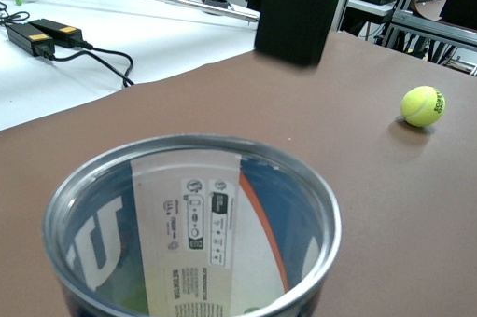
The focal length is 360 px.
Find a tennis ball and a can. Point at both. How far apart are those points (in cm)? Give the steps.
Tennis ball: at (422, 105), depth ≈ 59.8 cm
Can: at (192, 243), depth ≈ 17.5 cm
Gap in the image plane ≈ 38.7 cm
Depth gap = 59.8 - 17.5 = 42.3 cm
Distance = sqrt(gap in the image plane^2 + depth gap^2) = sqrt(38.7^2 + 42.3^2) = 57.3 cm
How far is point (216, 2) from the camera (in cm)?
117.5
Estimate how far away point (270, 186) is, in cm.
15.2
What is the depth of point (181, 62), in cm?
75.1
